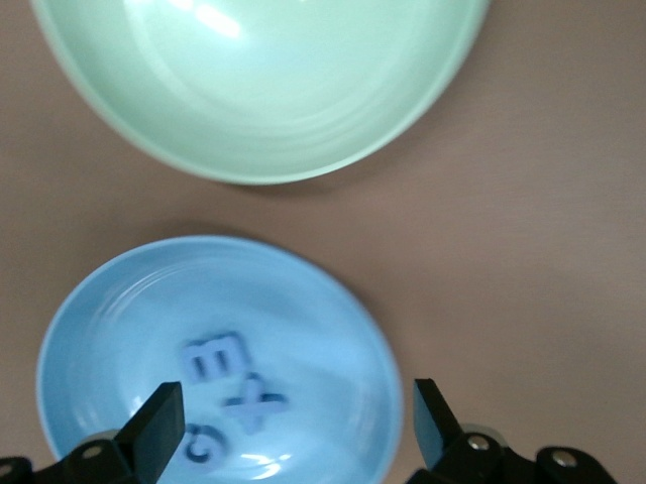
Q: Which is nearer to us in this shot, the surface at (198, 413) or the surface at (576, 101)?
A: The surface at (576, 101)
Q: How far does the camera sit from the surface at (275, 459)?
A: 23.6 cm
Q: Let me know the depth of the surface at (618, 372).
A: 22.6 cm
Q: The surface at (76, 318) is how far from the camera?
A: 20.8 cm
